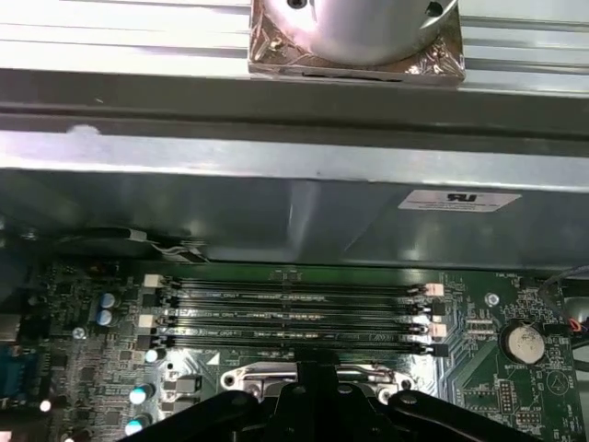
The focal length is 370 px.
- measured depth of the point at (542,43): 0.123m
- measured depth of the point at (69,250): 0.191m
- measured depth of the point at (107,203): 0.130m
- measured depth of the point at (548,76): 0.118m
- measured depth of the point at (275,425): 0.088m
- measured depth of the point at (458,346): 0.204m
